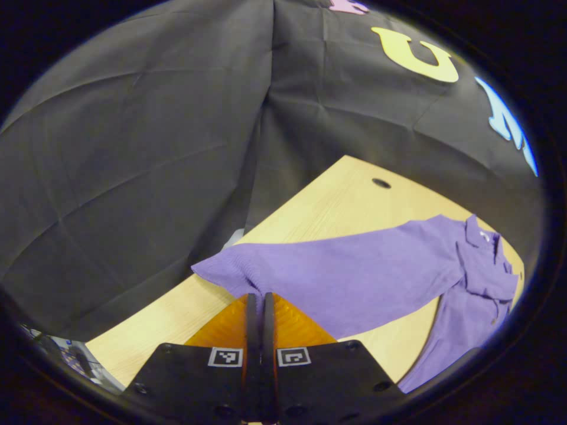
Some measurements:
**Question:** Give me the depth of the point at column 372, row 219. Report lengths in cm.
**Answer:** 33.4

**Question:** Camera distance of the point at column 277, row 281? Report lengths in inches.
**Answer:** 7.5

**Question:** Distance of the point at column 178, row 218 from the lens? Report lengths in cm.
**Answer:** 68.4

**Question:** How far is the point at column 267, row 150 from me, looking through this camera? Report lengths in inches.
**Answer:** 37.0

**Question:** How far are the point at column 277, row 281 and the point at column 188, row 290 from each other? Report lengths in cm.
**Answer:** 10.1

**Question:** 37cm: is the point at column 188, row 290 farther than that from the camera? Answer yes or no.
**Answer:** no

